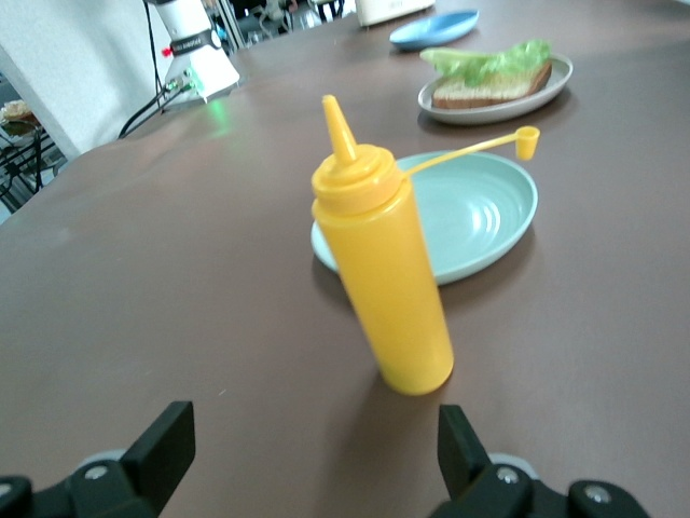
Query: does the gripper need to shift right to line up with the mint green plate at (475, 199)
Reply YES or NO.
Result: YES.
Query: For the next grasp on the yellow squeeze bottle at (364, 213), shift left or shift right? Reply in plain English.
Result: Aligning the TCP with the yellow squeeze bottle at (364, 213) requires a shift to the right.
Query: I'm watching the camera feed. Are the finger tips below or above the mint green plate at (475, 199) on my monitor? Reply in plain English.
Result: The finger tips appear below the mint green plate at (475, 199) in the 2D image.
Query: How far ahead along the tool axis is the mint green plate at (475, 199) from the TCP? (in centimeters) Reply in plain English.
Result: The fingertips would come level with the mint green plate at (475, 199) after a forward move of 23.8 cm.
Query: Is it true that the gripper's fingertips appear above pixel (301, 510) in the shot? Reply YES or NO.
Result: YES.
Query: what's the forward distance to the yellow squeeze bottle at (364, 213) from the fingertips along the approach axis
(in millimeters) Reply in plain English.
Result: The approach depth from the fingertips to the yellow squeeze bottle at (364, 213) is about 19 mm.
